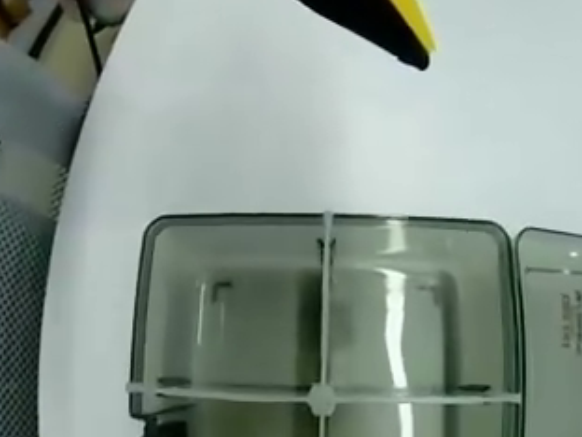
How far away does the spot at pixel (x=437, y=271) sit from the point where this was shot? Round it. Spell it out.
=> Fifteen centimetres.
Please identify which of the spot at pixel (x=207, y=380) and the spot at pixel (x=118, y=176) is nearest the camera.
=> The spot at pixel (x=207, y=380).
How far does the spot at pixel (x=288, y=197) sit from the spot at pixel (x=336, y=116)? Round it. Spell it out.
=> Five centimetres.
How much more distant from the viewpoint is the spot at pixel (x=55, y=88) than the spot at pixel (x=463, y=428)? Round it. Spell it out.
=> Seven centimetres.
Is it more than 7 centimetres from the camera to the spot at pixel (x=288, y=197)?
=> Yes.
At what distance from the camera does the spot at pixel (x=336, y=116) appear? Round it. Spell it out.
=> Nineteen centimetres.
